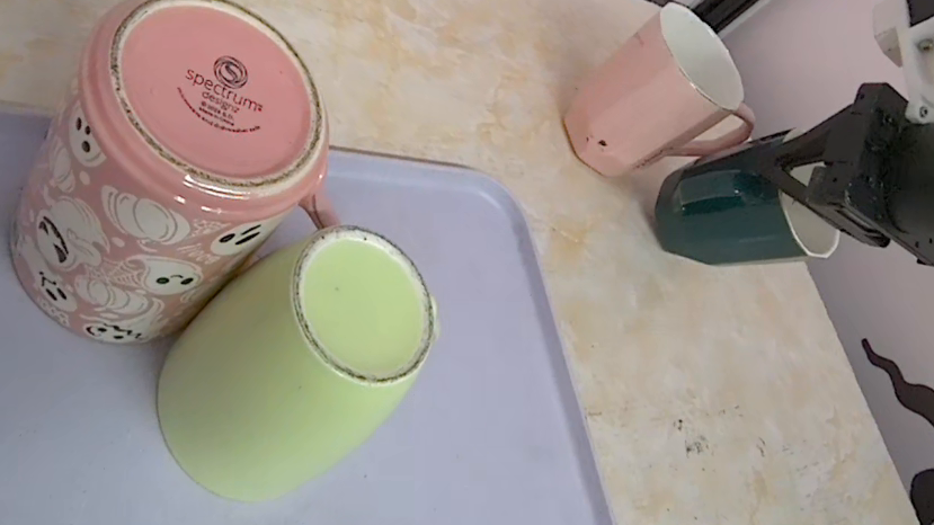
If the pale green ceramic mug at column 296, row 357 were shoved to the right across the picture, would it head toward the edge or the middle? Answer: the middle
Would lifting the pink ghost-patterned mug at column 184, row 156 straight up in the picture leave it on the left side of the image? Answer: yes
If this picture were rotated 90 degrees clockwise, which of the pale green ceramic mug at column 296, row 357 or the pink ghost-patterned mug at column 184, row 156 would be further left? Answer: the pale green ceramic mug
